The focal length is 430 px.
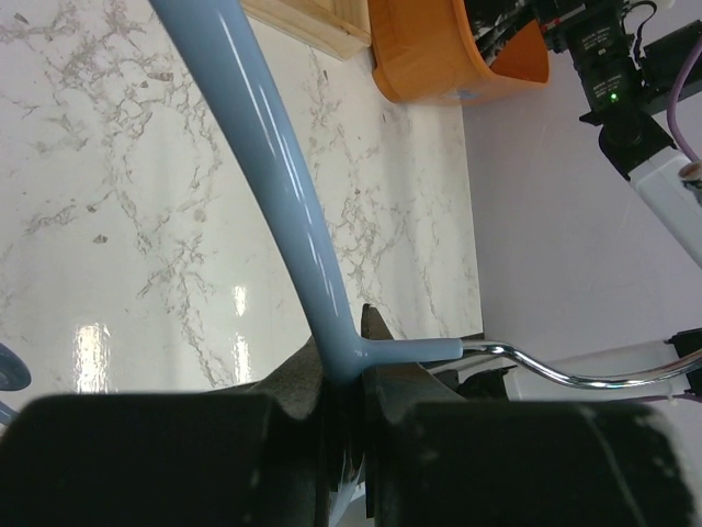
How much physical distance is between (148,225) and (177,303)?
0.07 metres

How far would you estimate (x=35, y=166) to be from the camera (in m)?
0.32

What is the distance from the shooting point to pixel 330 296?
80 mm

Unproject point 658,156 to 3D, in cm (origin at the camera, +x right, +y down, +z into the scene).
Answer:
(32.3, -11.6, 45.5)

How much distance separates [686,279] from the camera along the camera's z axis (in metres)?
0.69

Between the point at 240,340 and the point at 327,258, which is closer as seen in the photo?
the point at 327,258

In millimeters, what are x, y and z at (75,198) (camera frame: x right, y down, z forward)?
(-224, -53, 338)

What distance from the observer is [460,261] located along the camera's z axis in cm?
81.1

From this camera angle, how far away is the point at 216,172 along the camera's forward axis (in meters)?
0.44

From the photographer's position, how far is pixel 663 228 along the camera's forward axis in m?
0.70

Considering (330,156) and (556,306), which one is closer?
(330,156)

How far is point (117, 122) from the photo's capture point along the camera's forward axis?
1.210 feet

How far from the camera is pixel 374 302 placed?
0.61 m

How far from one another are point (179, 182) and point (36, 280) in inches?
5.72

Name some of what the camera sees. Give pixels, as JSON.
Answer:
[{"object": "chrome hook", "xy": [547, 371]}]

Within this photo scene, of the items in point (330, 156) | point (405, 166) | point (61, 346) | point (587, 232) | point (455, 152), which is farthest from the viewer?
point (455, 152)

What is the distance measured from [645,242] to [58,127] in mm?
822

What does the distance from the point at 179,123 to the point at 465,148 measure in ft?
2.11
